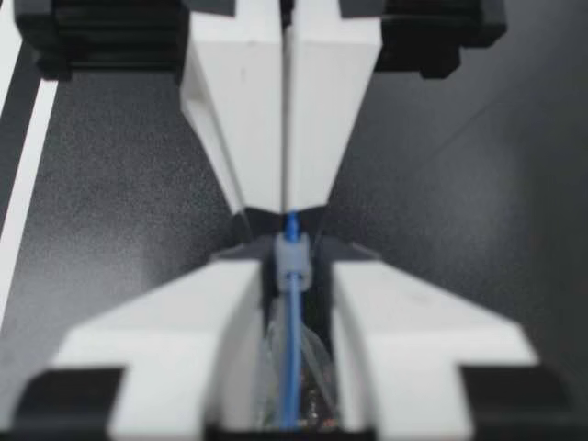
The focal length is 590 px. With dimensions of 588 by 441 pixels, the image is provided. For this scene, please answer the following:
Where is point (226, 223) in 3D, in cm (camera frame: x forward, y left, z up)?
(31.8, 3.5, 0.3)

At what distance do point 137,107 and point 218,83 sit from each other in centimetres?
24.2

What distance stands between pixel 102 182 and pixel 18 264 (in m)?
0.061

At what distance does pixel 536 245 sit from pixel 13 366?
28.0cm

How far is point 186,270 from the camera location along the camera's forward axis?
0.998 ft

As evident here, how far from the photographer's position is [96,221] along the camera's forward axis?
1.025 ft

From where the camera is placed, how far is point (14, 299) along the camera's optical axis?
11.49 inches

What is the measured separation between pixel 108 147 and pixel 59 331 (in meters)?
0.107

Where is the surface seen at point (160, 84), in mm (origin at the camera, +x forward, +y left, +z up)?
(352, 79, 87)

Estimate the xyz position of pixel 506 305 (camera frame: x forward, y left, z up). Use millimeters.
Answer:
(312, -115, -41)

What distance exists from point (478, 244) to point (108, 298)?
0.657ft

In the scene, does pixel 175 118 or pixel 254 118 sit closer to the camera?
pixel 254 118

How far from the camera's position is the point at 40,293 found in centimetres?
29.4

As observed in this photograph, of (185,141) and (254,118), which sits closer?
(254,118)

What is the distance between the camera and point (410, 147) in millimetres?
348

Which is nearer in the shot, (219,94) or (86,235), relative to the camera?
(219,94)

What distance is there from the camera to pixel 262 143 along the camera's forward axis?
0.407ft

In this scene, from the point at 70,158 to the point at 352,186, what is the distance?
15.9 cm

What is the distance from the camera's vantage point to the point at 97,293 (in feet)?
0.973

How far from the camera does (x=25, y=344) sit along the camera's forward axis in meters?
0.284

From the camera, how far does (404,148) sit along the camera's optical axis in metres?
0.348
